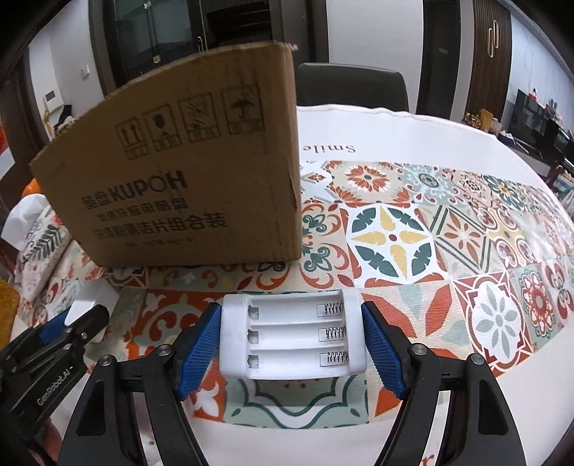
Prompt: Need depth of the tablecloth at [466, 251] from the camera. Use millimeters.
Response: 171 millimeters

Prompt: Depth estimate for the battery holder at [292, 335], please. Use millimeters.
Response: 106 millimeters

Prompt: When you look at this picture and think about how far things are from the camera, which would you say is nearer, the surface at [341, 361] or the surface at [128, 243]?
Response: the surface at [341, 361]

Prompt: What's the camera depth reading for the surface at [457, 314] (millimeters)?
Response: 135 millimeters

